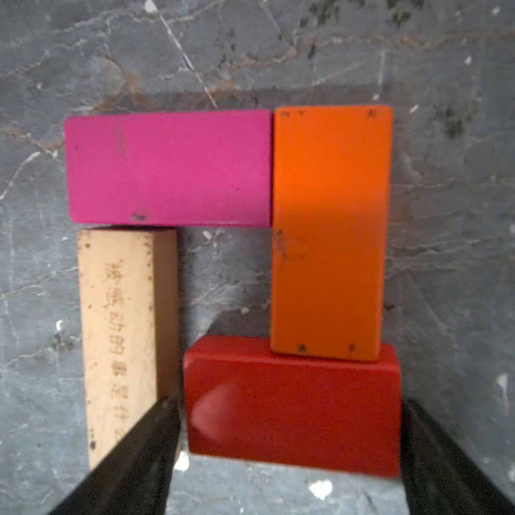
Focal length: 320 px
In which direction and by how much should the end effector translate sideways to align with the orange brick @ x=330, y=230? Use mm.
right by 9
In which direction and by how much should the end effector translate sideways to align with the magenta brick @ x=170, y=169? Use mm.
left by 34
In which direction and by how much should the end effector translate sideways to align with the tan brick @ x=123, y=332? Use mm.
left by 51
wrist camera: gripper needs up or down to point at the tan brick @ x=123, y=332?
up
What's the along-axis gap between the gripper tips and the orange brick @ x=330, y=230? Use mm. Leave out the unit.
9
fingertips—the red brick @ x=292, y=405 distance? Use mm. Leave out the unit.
12
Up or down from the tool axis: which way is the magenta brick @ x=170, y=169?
up
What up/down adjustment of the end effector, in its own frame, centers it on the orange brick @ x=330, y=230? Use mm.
up by 53
